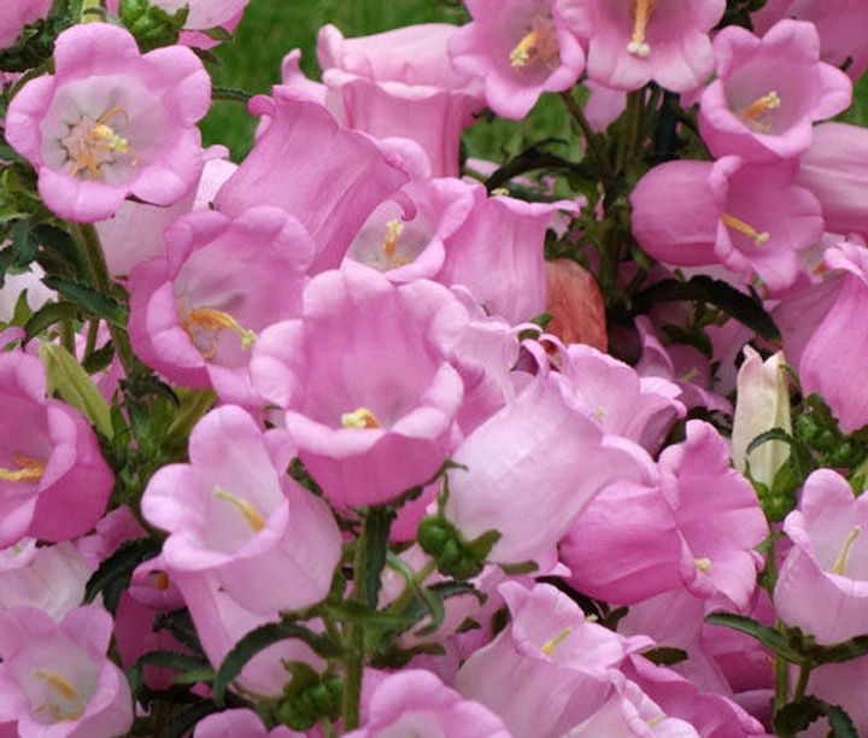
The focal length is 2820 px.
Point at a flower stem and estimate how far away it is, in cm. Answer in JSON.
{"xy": [105, 290], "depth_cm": 67.7}
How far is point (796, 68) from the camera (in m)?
0.88
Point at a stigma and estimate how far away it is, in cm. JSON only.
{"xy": [212, 329], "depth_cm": 65.8}
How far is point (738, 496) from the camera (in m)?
0.71
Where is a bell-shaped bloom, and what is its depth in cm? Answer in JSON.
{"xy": [367, 382], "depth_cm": 59.4}
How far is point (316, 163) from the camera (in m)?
0.67
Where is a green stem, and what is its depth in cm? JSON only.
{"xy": [357, 633], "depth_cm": 58.9}
